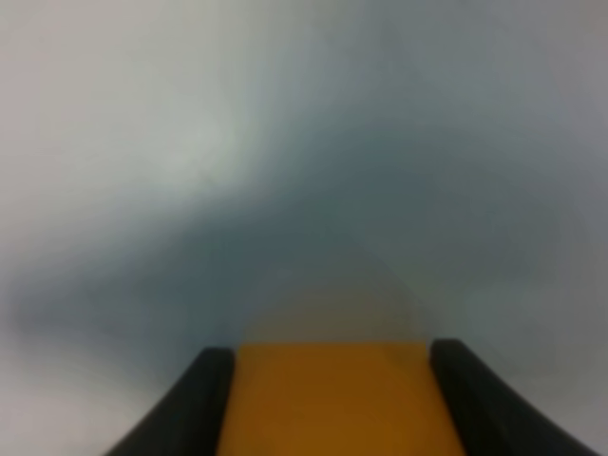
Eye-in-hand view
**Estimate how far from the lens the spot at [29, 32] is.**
103 mm

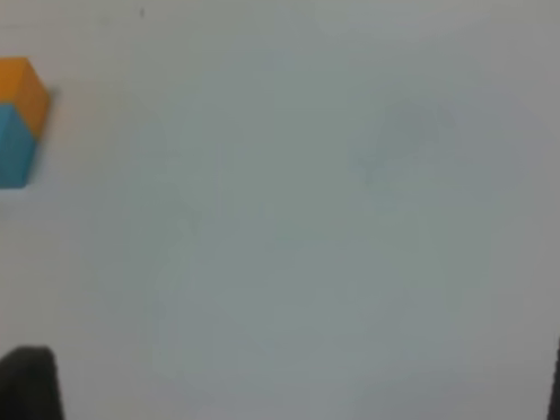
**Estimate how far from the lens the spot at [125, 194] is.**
435 mm

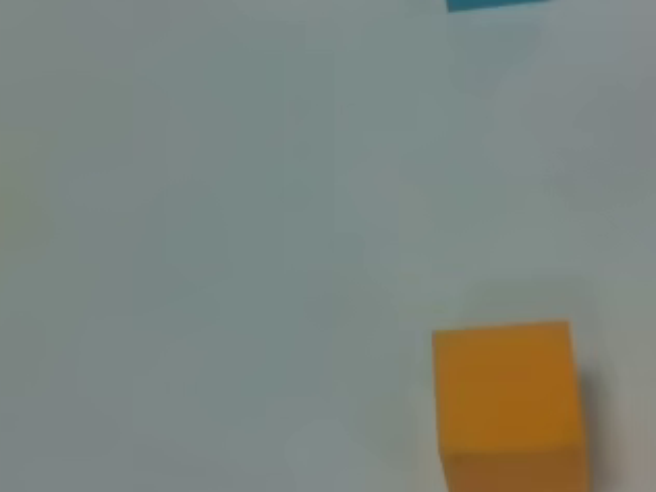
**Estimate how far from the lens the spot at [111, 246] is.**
464 mm

